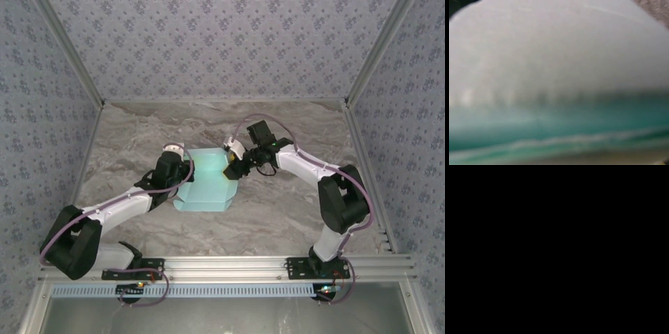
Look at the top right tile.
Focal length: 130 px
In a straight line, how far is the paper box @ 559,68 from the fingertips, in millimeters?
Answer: 53 mm
